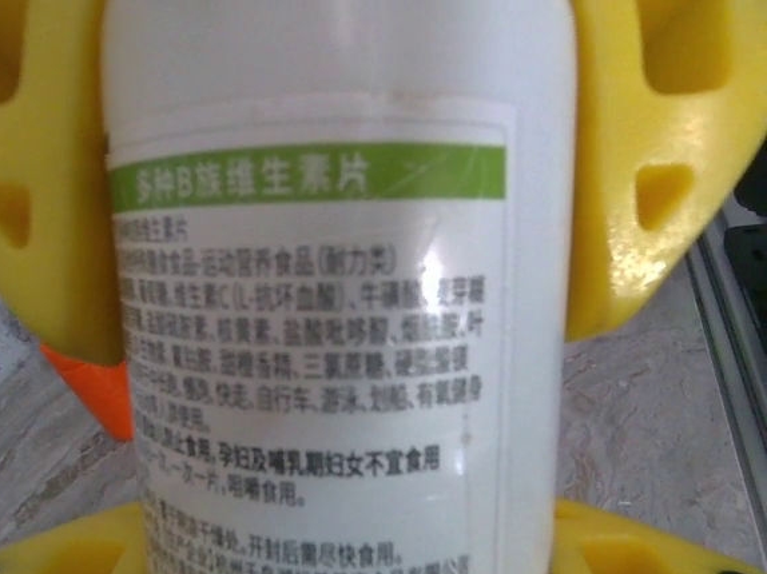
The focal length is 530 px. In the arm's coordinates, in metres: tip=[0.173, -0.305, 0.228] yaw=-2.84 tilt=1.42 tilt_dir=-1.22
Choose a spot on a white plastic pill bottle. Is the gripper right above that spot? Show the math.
White plastic pill bottle: at (340, 334)
Going straight down, the gripper lands: below the picture
Gap right in the picture ≈ 0.017 m
Gap up in the picture ≈ -0.022 m (as if seen from straight overhead; perspective puts the point's pixel above the landing spot)
Picture right, in the arm's axes = (cos(yaw), sin(yaw)) = (cos(-2.84), sin(-2.84)) = (-0.955, -0.297)
Picture up, in the arm's axes = (-sin(yaw), cos(yaw)) = (0.297, -0.955)
Move = gap right · picture right + gap up · picture up = 0.017 · (-0.955, -0.297) + (-0.022) · (0.297, -0.955) = (-0.023, 0.016) m
Target = tip + move = (0.173, -0.305) + (-0.023, 0.016) = (0.150, -0.289) m
Distance to move = √((-0.023)² + 0.016²) = 0.028 m
Lined up (within 0.02 m)? 0.028 ≥ 0.02, so no
